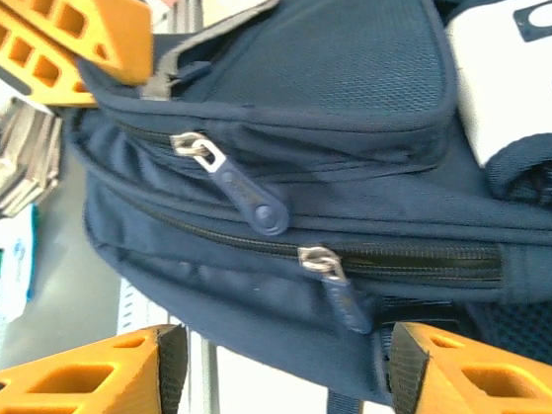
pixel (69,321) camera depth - 50.4cm
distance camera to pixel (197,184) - 14.0cm
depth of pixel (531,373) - 6.5cm
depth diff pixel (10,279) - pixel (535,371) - 60.0cm
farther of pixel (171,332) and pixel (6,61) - pixel (6,61)
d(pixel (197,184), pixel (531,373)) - 11.1cm
